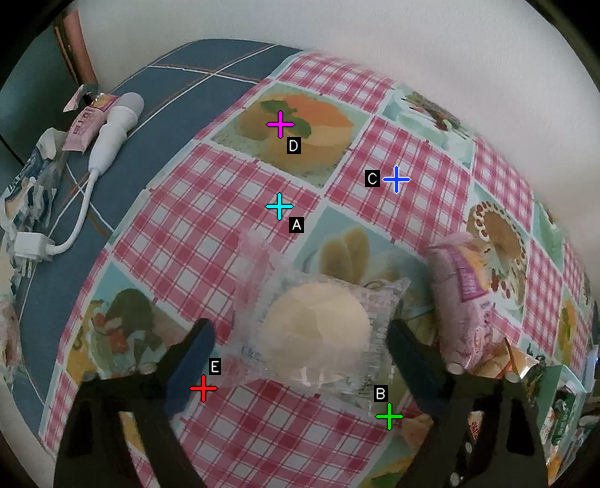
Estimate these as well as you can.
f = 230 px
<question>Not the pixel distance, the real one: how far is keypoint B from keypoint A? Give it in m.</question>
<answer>0.165 m</answer>
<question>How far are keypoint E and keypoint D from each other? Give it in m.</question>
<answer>0.215 m</answer>
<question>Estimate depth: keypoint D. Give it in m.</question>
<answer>0.184 m</answer>
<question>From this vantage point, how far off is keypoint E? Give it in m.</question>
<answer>0.116 m</answer>
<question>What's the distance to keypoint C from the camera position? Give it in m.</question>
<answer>0.176 m</answer>
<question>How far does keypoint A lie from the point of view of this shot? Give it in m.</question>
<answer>0.158 m</answer>
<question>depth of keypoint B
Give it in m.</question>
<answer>0.119 m</answer>
